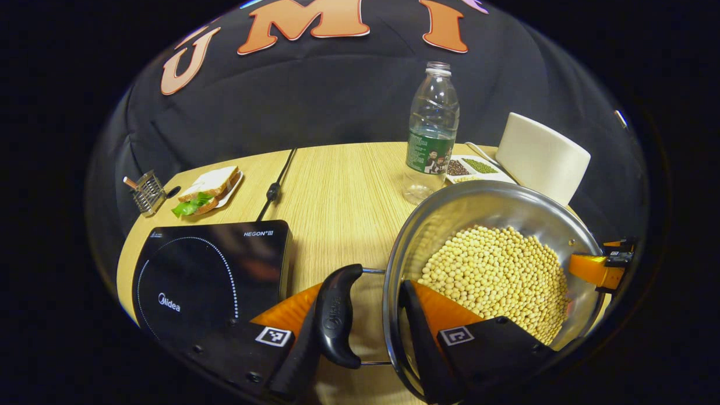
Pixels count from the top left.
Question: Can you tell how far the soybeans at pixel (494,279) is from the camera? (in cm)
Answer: The distance from the camera to the soybeans at pixel (494,279) is 14.3cm.

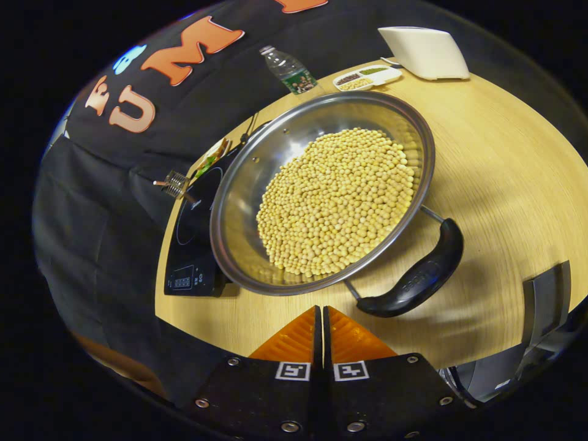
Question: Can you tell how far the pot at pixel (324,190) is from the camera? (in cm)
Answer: The distance from the camera to the pot at pixel (324,190) is 22.5cm.

